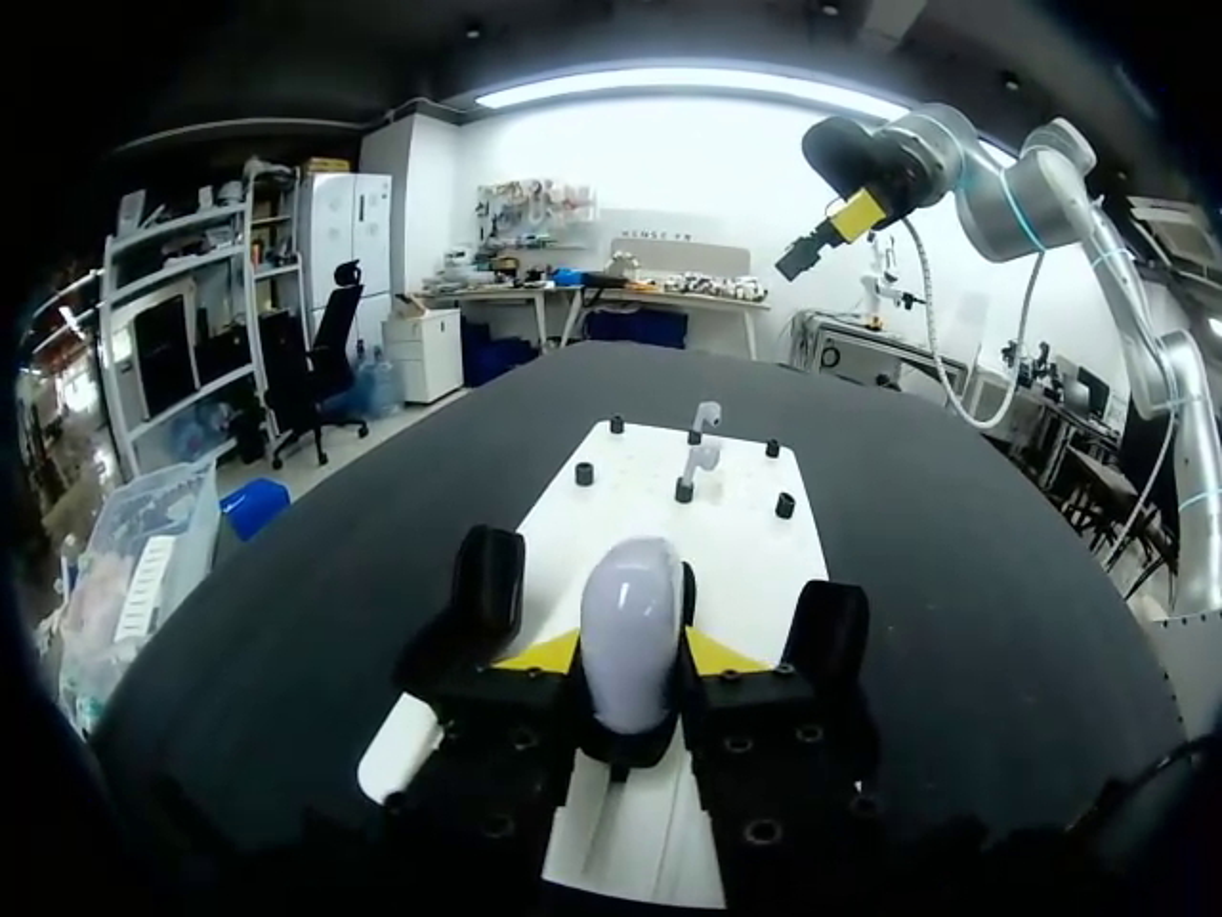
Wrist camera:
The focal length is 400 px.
Operator: At what distance from the camera does the pale grey rounded earbud case at (634, 602) appear in millimetres? Answer in JSON.
Robot: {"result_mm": 92}
Operator: What would you say the width of the pale grey rounded earbud case at (634, 602) is in millimetres? Answer in JSON.
Robot: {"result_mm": 24}
